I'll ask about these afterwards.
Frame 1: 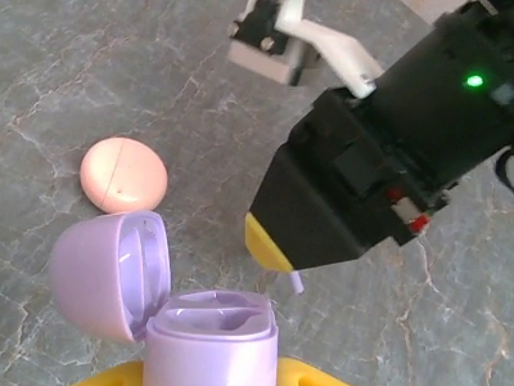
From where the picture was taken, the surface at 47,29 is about 34 centimetres away.
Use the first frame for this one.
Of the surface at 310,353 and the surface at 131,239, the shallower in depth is the surface at 131,239.
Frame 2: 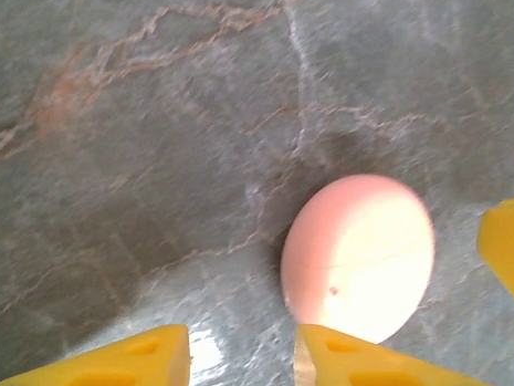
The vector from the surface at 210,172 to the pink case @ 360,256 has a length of 4 centimetres.
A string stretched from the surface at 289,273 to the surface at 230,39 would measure 6 centimetres.
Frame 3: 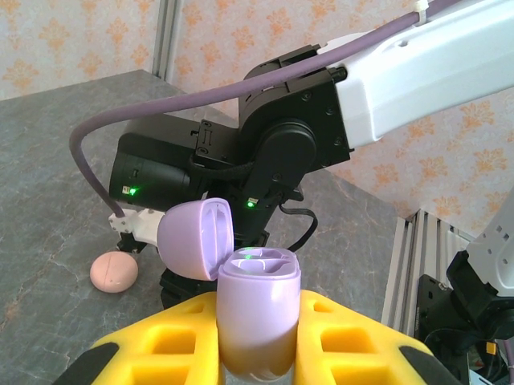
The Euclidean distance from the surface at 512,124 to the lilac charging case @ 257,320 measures 69 centimetres.
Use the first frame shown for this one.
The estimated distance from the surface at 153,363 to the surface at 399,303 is 29 centimetres.
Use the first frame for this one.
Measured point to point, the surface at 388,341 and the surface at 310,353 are 6 centimetres apart.
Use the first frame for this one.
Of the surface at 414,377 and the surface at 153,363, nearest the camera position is the surface at 153,363.
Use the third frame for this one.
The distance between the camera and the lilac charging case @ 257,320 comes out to 7 centimetres.
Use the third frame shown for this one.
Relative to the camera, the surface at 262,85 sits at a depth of 17 centimetres.
